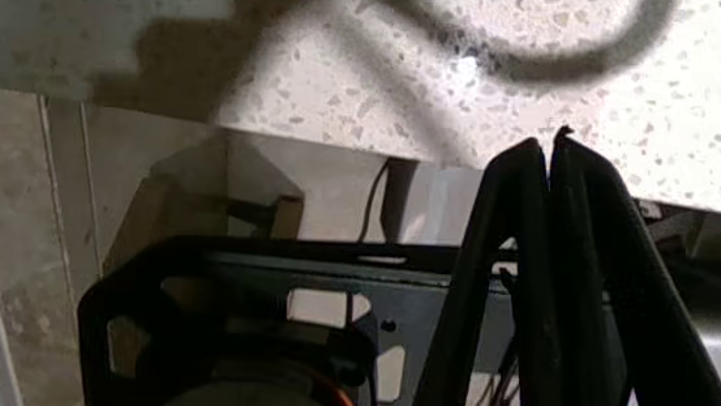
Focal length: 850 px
Estimate how far from the lens the point at (676, 90) is.
(a) 8.7 inches
(b) 2.4 inches
(c) 4.6 inches
Answer: (a)
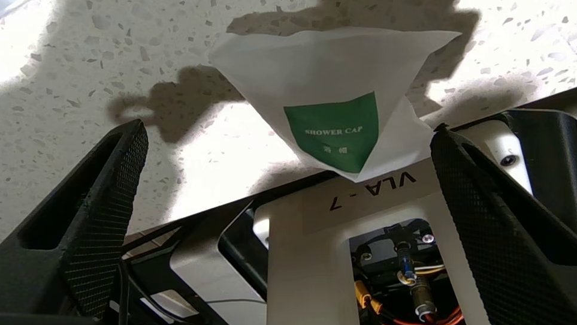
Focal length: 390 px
Estimate how far from the lens the point at (171, 46) is.
(a) 5.2 inches
(b) 11.4 inches
Answer: (a)
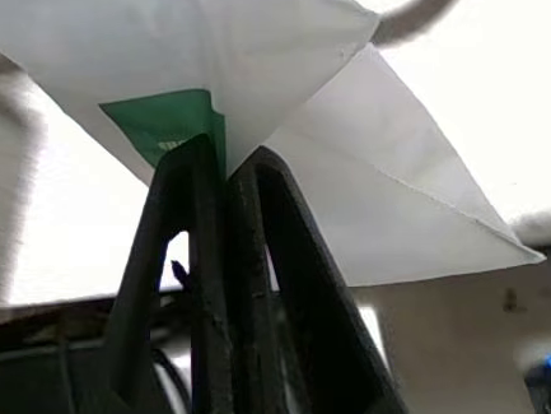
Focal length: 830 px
Estimate how far from the lens the point at (10, 322) is.
(a) 60.5 inches
(b) 15.7 inches
(c) 38.6 inches
(d) 24.6 inches
Answer: (b)
